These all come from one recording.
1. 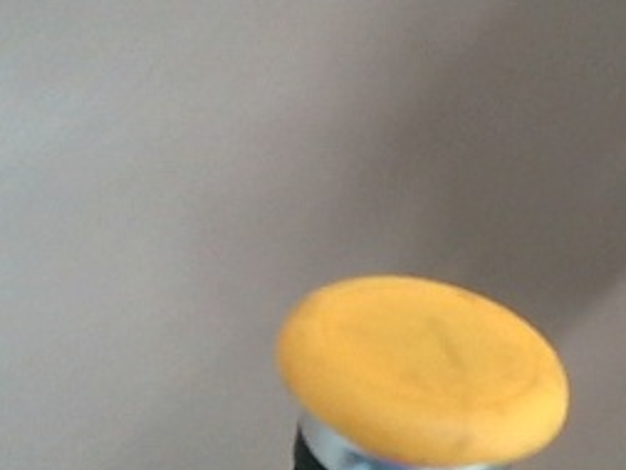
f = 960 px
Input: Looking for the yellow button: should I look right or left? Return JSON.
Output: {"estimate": "right"}
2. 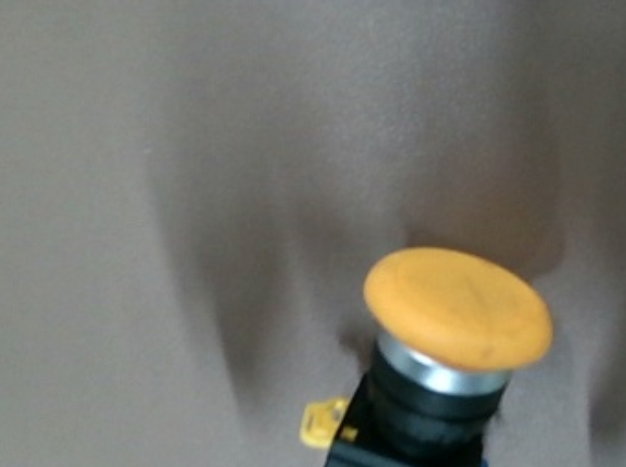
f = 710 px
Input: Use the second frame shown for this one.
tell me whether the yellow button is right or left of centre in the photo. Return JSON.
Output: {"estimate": "right"}
